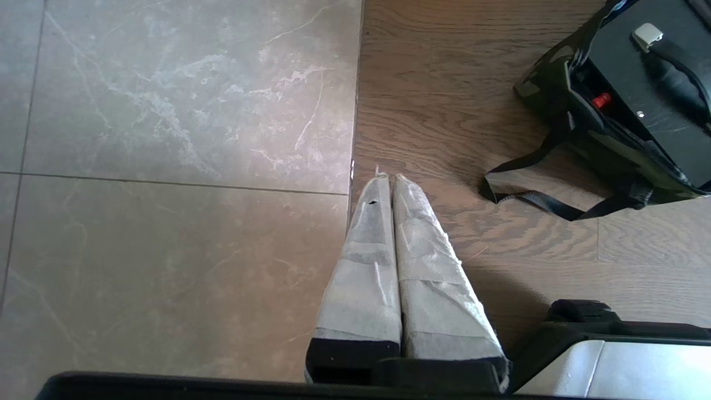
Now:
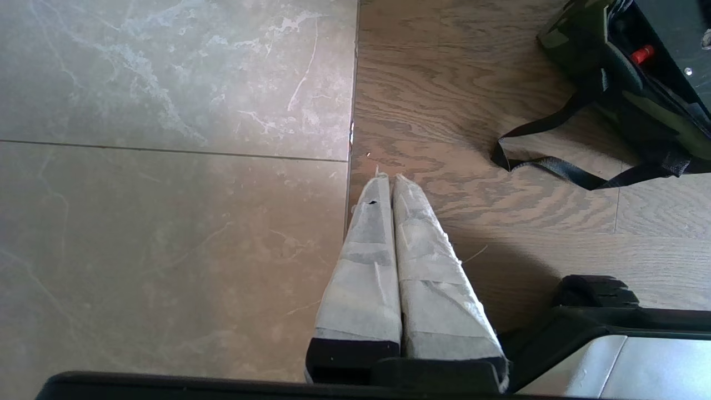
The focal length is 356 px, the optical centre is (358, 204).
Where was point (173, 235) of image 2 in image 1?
[183, 262]
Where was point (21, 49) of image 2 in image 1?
[62, 96]
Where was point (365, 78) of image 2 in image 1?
[364, 121]
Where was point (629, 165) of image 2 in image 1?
[603, 198]
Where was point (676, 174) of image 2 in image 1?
[642, 202]
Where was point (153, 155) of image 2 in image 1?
[170, 188]
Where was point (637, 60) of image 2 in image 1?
[597, 104]
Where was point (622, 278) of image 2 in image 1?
[608, 303]
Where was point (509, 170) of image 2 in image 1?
[495, 202]
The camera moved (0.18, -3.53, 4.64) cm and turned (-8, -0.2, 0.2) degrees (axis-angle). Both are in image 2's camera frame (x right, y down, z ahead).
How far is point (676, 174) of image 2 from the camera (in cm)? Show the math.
In image 1: (642, 202)
Lens distortion: small
With the camera's turn undone = (642, 202) rotated by (8, 0.2, -0.2) degrees = (647, 151)
Parallax in x = 647 - 676 = -29 px
Pixels from centre = 647 - 358 = 289 px
Depth = (focal length * move right - pixels from centre * move ahead) / parallax = (356 * 0.18 - 289 * 4.64) / (-29) = (64.08 - 1340.96) / (-29) = -1276.88 / (-29) = 44.0 cm
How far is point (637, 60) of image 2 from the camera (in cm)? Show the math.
In image 1: (597, 104)
Lens distortion: small
With the camera's turn undone = (597, 104) rotated by (8, 0.2, -0.2) degrees = (611, 47)
Parallax in x = 611 - 637 = -26 px
Pixels from centre = 611 - 358 = 253 px
Depth = (focal length * move right - pixels from centre * move ahead) / parallax = (356 * 0.18 - 253 * 4.64) / (-26) = (64.08 - 1173.92) / (-26) = -1109.84 / (-26) = 42.7 cm
